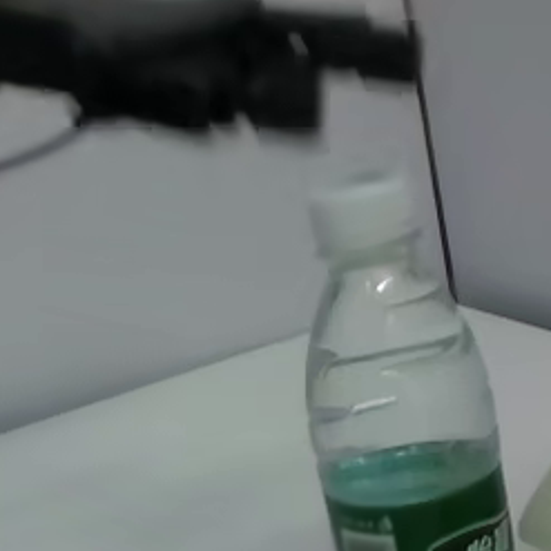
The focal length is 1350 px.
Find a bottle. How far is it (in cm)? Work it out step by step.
Pixel: (398, 382)
Opposite edges: (320, 462), (496, 432)
Size in pixels = √((496 - 320)² + (462 - 432)²) = 179 px
True size ≈ 5.6 cm
Distance from the camera = focal length × true size / size in pixels = 1350 × 5.6 / 179 = 42.2 cm
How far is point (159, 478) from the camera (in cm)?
72.6
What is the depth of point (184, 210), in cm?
87.1
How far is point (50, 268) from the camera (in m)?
0.856
